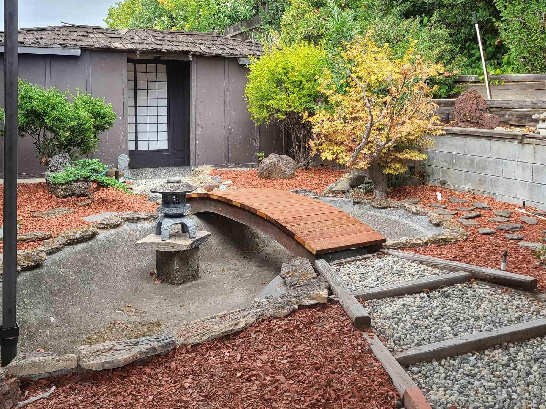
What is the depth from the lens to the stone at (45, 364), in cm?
275.0
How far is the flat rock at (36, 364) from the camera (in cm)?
275.0
